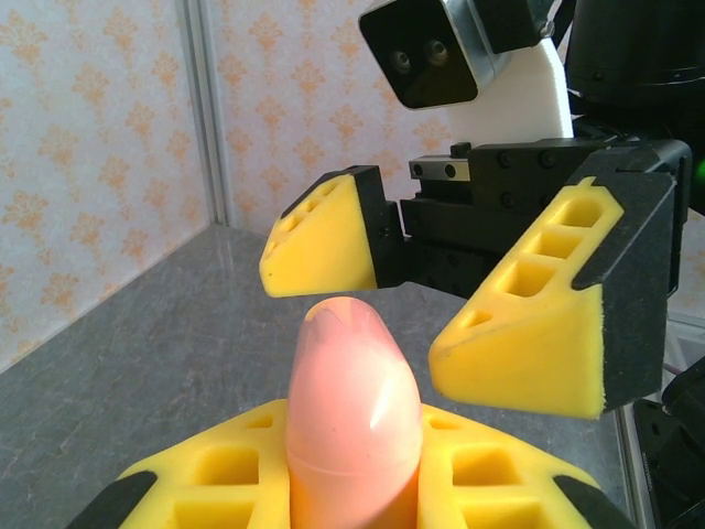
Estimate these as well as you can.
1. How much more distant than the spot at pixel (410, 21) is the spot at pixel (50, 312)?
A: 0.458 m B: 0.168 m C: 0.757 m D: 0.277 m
A
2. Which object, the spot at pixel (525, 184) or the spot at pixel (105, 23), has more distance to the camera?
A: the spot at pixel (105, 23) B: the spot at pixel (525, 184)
A
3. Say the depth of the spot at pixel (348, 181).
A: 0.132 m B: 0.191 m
B
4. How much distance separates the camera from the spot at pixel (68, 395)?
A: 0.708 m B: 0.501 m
B
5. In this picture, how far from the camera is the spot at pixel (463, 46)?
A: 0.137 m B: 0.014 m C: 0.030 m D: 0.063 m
A
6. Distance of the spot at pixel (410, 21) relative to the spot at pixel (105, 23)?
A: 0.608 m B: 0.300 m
A
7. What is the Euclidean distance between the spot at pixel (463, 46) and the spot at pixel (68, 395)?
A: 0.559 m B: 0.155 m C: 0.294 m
A
